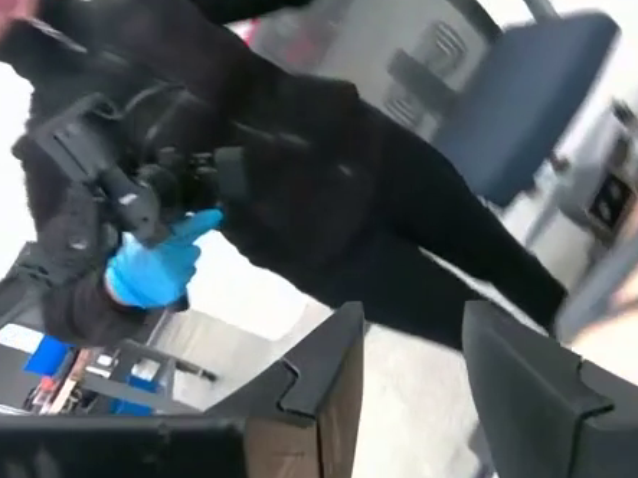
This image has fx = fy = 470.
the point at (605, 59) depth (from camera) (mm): 972
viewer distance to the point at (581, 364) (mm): 67
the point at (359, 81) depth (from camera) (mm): 1312
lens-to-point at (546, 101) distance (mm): 982
